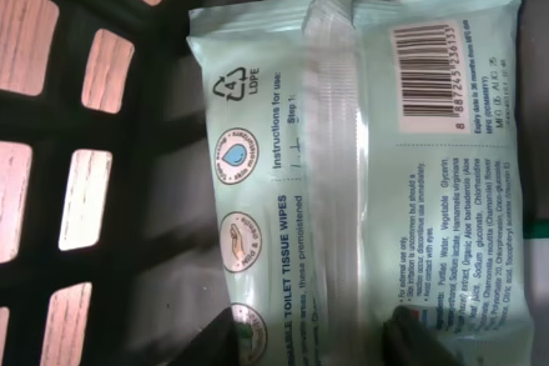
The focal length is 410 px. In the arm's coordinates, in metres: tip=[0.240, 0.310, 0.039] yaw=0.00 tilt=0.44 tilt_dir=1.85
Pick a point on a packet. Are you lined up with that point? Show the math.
Packet: pixel (358, 85)
Spot straight below the gripper: (309, 329)
Offset right in the picture: about 0.011 m
Offset up in the picture: about 0.057 m
Picture right, in the arm's axes = (cos(yaw), sin(yaw)) = (cos(0.00), sin(0.00)) = (1.000, 0.000)
Picture up, in the arm's axes = (-sin(yaw), cos(yaw)) = (0.000, 1.000)
Move = offset right * picture right + offset up * picture up = 0.011 * (1.000, 0.000) + 0.057 * (0.000, 1.000) = (0.011, 0.057) m
Target = tip + move = (0.240, 0.310) + (0.011, 0.057) = (0.251, 0.367) m
Distance to move = sqrt(0.011^2 + 0.057^2) = 0.058 m
Lined up (within 0.02 m)? 0.058 >= 0.02, so no
